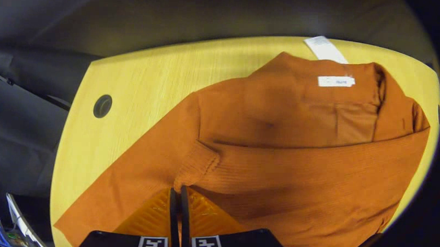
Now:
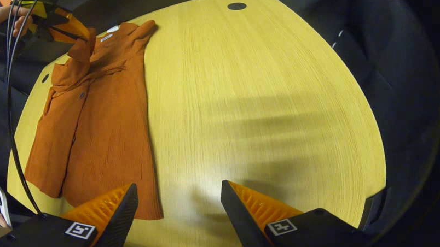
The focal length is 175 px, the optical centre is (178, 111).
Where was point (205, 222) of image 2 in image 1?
out of view
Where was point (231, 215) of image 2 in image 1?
on the gripper
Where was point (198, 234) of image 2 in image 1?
out of view
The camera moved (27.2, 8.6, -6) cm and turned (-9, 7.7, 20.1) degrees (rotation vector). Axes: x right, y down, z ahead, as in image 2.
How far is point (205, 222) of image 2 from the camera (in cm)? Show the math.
Match in image 1: out of view, so can't triangulate
Depth ≈ 18.8 cm
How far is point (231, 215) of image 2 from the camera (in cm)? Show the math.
Match in image 1: it moves with the camera, so can't triangulate
Depth ≈ 10.9 cm
